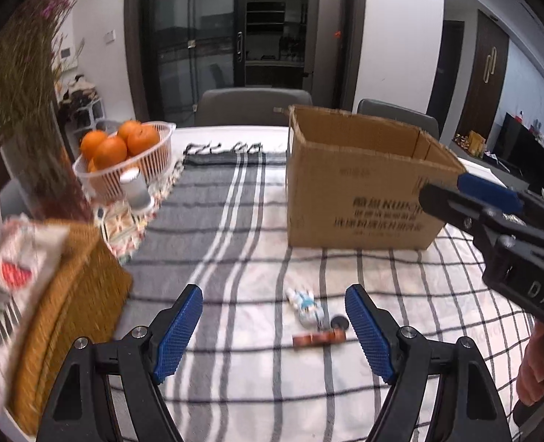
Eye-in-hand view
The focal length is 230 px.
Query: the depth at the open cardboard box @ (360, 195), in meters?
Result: 0.234
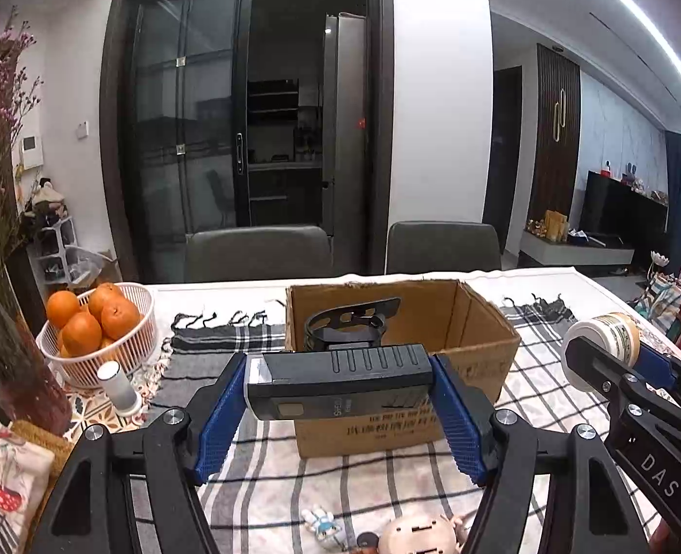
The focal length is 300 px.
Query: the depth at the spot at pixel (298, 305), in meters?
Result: 0.364
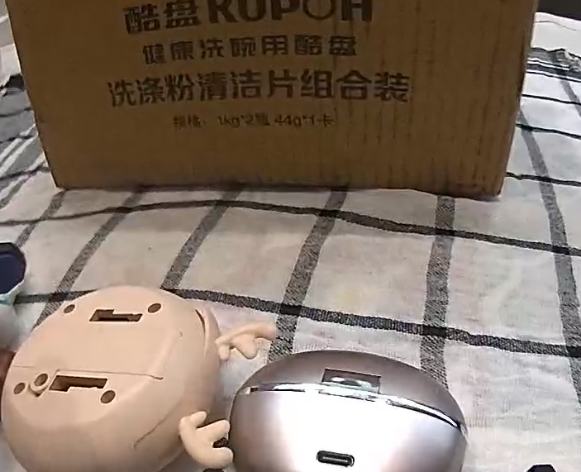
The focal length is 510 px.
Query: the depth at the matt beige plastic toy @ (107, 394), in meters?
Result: 0.121
